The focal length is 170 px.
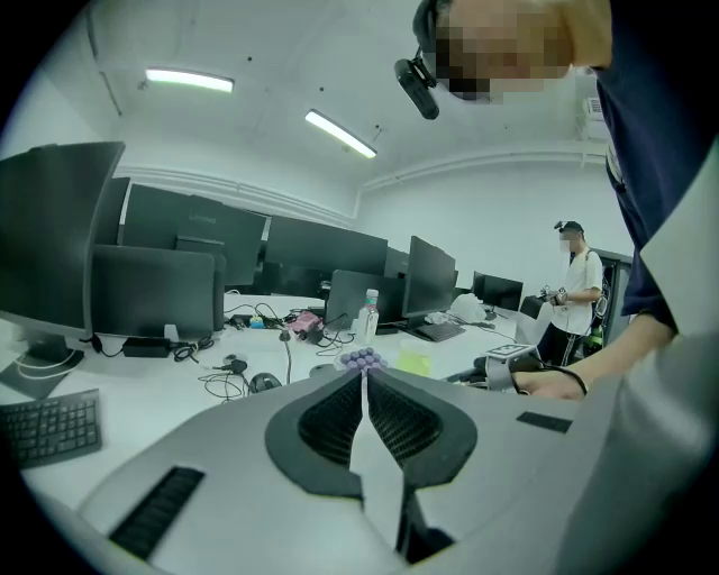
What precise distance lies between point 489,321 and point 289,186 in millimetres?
3439

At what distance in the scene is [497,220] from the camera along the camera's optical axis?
6.152ft

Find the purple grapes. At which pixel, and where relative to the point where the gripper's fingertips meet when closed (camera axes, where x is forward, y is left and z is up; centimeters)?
(360, 361), offset (16.0, 1.1, -7.0)

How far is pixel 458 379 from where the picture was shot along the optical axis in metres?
0.195

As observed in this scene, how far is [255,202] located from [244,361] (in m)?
3.039

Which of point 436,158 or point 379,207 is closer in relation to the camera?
point 436,158

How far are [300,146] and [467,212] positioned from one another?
3102mm

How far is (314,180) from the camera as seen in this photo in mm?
2843

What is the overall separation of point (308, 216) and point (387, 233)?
156.2cm

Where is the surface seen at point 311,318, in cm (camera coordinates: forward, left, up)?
(70.4, 21.4, -13.3)

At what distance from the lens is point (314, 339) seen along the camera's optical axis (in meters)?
0.525

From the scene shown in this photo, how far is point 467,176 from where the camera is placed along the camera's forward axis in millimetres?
2118

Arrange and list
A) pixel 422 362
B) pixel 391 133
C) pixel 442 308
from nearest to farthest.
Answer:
pixel 422 362, pixel 442 308, pixel 391 133

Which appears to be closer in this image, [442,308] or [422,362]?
[422,362]

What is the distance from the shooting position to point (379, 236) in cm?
329.4

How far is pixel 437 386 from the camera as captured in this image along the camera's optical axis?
75 millimetres

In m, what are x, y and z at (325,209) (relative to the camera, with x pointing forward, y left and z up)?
(3.054, 0.699, 1.495)

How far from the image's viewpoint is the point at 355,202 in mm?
3514

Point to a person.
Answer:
(575,286)
